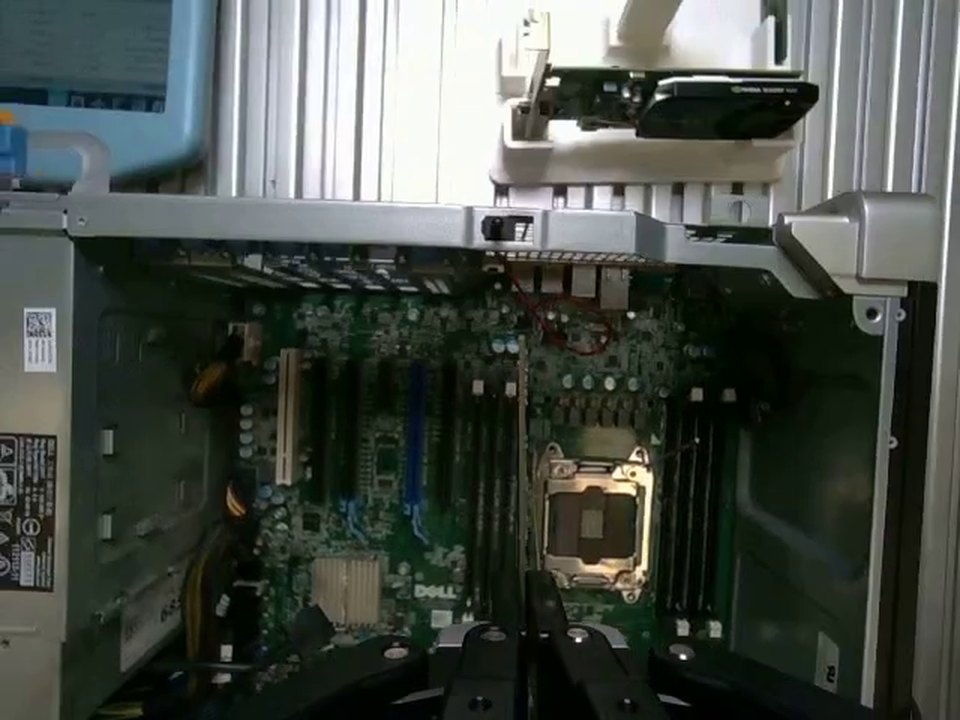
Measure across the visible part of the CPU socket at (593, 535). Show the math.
Physical span ~ 8.3 cm
Edges: (591, 587), (596, 460)
Span in pixels = sqrt((596 - 591)**2 + (587 - 460)**2) = 127 px
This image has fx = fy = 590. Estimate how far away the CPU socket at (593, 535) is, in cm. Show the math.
Distance = focal length * physical span / span in pixels = 590 * 8.3 / 127 = 38.6 cm
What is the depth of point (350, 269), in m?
0.290
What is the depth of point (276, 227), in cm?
23.0
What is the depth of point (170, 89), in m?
0.357
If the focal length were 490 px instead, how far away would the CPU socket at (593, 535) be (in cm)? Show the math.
Distance = focal length * physical span / span in pixels = 490 * 8.3 / 127 = 32.0 cm
